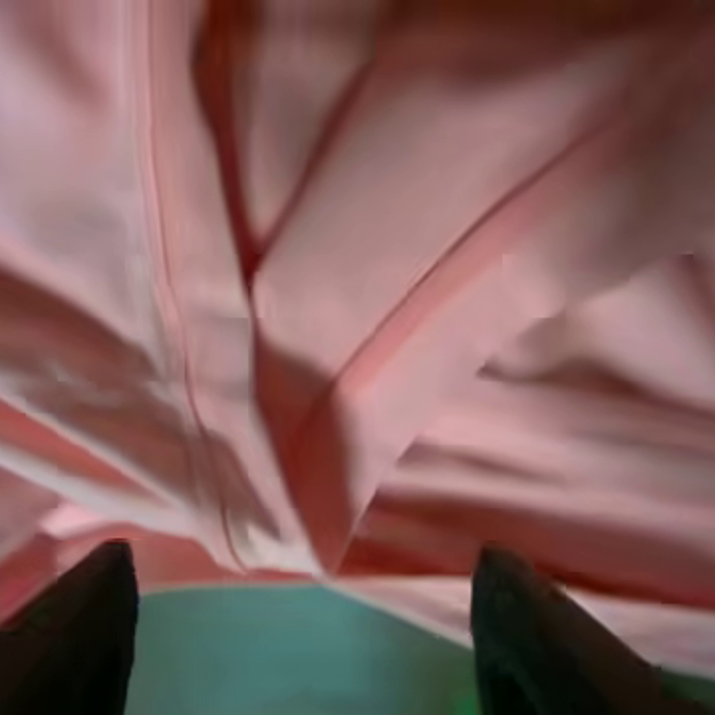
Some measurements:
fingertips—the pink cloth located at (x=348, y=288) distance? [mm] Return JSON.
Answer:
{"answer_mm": 54}
